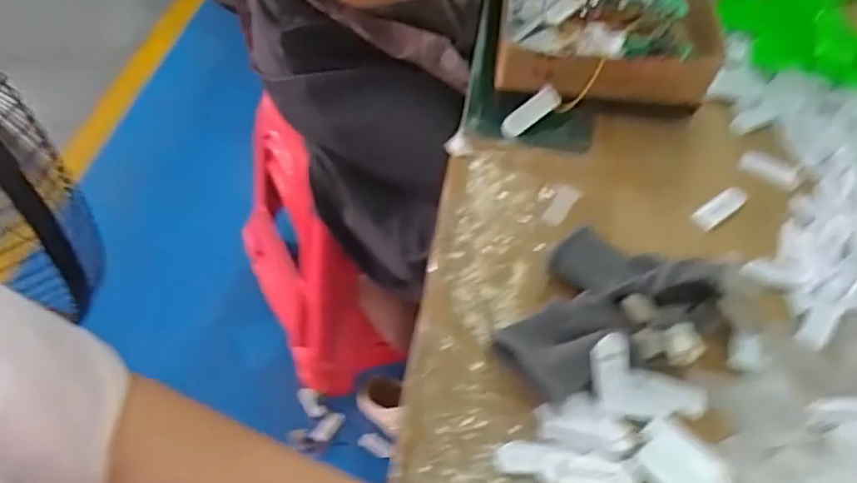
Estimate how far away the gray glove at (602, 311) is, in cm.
49.8
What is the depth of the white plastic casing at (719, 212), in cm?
62.2
